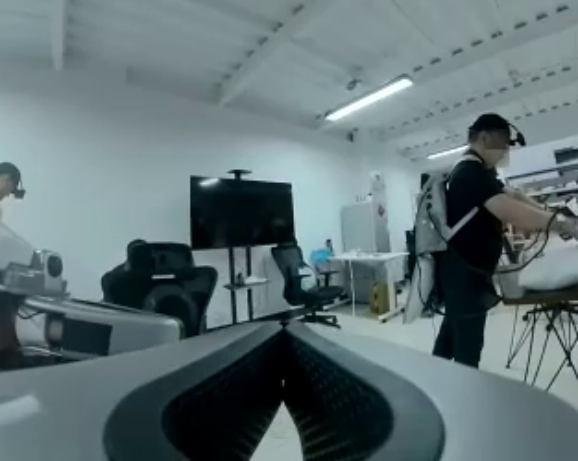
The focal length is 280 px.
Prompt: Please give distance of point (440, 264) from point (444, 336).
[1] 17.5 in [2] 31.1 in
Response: [1] 17.5 in

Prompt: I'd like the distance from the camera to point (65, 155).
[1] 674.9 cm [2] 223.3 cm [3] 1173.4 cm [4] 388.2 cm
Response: [2] 223.3 cm

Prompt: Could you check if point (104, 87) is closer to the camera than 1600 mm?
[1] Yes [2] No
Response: [2] No

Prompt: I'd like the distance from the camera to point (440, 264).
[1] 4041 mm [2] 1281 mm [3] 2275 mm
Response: [2] 1281 mm

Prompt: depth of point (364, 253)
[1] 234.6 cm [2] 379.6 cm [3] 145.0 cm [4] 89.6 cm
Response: [2] 379.6 cm

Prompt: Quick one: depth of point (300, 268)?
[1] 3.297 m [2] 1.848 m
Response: [1] 3.297 m

